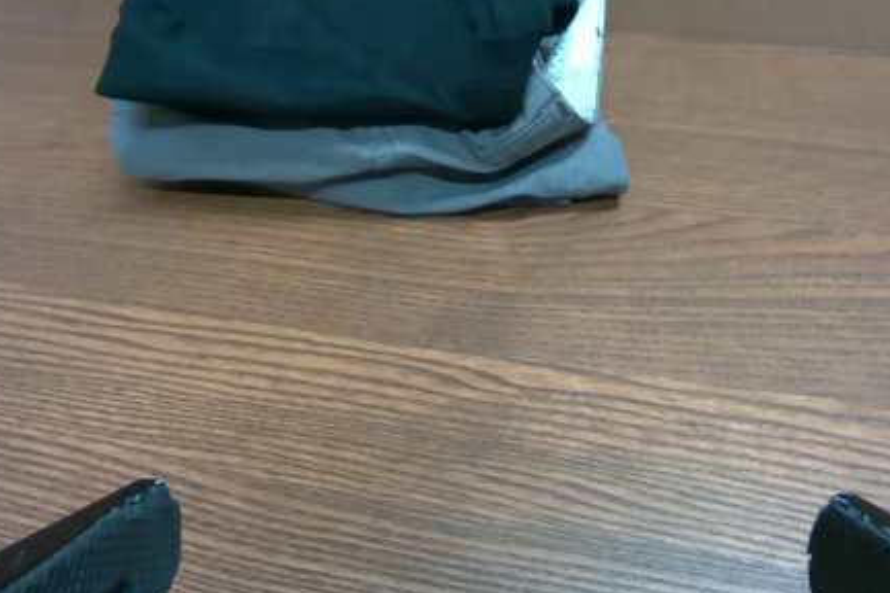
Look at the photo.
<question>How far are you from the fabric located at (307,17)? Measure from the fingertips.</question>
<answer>11.6 in</answer>
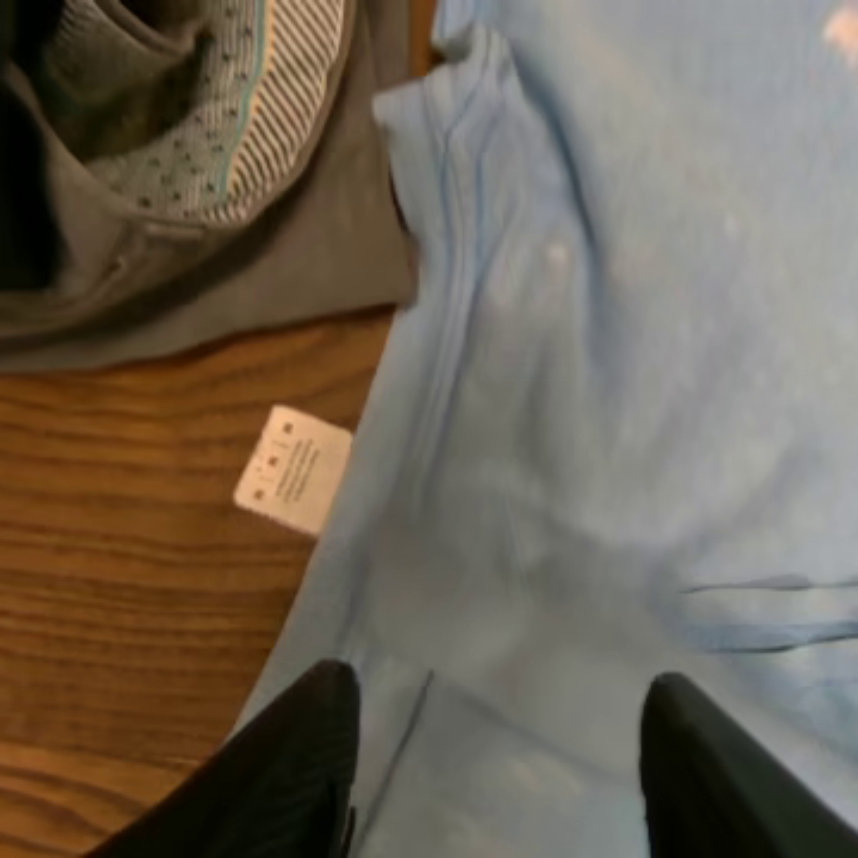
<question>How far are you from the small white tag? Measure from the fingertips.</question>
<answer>4.4 in</answer>
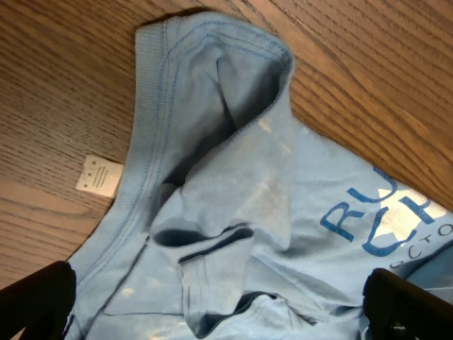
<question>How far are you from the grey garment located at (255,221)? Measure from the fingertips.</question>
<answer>4.5 in</answer>
